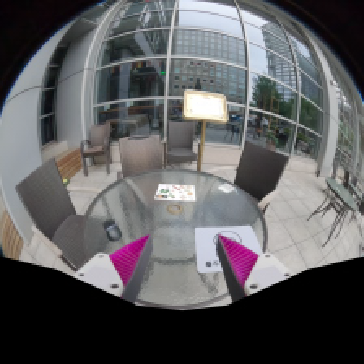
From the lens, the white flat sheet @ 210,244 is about 0.50 metres away.
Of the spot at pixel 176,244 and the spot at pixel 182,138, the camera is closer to the spot at pixel 176,244.
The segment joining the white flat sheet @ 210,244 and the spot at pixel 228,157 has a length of 2.94 metres.
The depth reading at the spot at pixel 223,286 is 0.34 metres.
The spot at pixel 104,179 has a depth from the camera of 2.38 metres.
